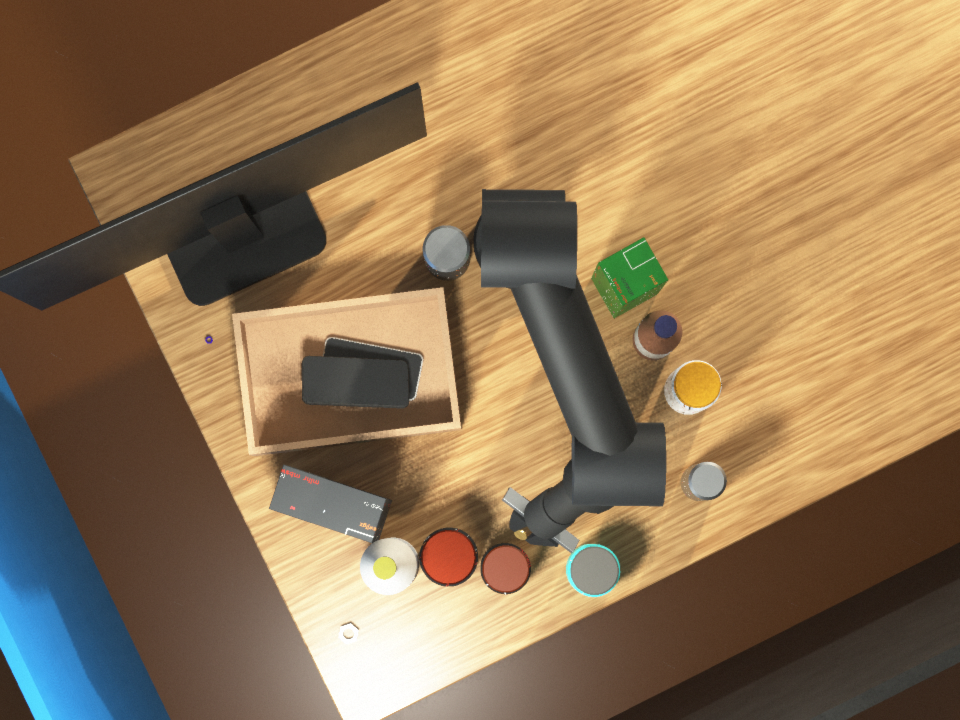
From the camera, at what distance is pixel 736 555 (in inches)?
157.02

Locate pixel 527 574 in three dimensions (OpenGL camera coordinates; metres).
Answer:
(0.066, -0.298, -3.230)

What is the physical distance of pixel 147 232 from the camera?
306.3cm

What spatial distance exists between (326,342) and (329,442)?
0.159 m

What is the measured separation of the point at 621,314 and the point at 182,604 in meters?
1.069

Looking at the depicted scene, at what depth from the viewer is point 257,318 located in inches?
129.61

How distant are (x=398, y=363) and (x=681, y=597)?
0.895 meters

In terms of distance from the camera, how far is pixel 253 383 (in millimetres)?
3346

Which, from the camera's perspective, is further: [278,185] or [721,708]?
[721,708]

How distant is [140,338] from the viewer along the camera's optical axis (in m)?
4.014

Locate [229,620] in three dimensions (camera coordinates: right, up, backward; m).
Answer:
(-0.428, -0.445, -3.981)

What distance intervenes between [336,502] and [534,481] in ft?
1.134

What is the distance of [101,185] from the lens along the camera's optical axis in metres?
3.369

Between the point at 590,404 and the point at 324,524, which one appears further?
the point at 324,524

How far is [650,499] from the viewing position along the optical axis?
9.467 feet

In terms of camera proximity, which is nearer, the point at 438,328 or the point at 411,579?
the point at 411,579

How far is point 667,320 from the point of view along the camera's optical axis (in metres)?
3.124
